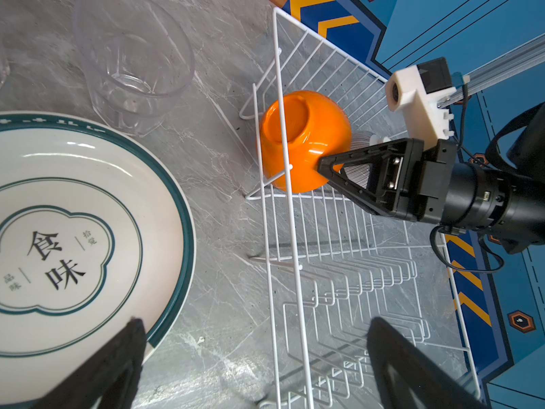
<question>Need the closer of point [515, 266] and the plate located at [46, 169] to the camera.
[1] point [515, 266]
[2] the plate located at [46, 169]</question>
<answer>[2]</answer>
<question>Please tell me the depth of point [231, 377] as seen from the camera.
[1] 145 millimetres
[2] 439 millimetres
[3] 765 millimetres
[4] 253 millimetres</question>
<answer>[4]</answer>
<question>What's the distance from my viewpoint to point [436, 376]?
[1] 32 millimetres
[2] 69 millimetres</question>
<answer>[2]</answer>
<question>Could you figure out which of point [27, 31] and point [4, 183] is farther away?
[1] point [4, 183]
[2] point [27, 31]</question>
<answer>[2]</answer>
<question>How far is point [383, 208] from where the picture was taken?
[1] 215 millimetres
[2] 338 millimetres
[3] 530 millimetres</question>
<answer>[1]</answer>
<question>Would you say point [518, 238] sits under 400 millimetres away from the camera?
[1] Yes
[2] No</question>
<answer>[1]</answer>
